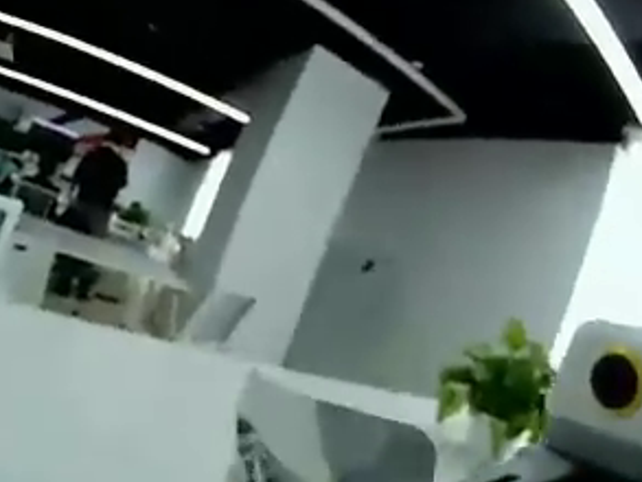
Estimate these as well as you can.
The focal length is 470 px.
Seen from the camera, the spot at pixel (174, 86) lies at a depth of 4.89m.
The range from the camera to the spot at pixel (548, 318) is 2.50m.
The z-distance from the camera to the spot at pixel (110, 125) is 5.74m.
The distance separating the spot at pixel (239, 336) and the spot at pixel (174, 86) is roughly 3.22m.
The depth at the spot at pixel (331, 104) is 3.20m.
In camera coordinates, the spot at pixel (239, 336) has a depth of 3.05m.
Measured from the camera, the spot at pixel (307, 353) is 4.01m away.
